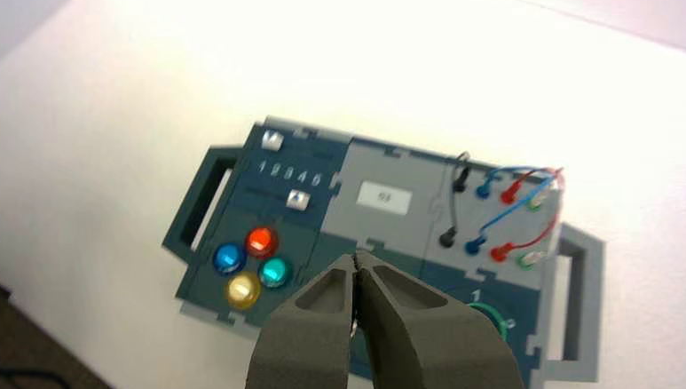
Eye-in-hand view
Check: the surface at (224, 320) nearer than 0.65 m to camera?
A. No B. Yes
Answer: B
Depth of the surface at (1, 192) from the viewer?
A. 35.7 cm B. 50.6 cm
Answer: B
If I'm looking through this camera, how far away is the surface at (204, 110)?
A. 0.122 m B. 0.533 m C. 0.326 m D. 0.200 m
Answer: B
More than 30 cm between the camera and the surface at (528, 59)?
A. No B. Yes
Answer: B
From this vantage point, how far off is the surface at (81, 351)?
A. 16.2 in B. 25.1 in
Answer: A
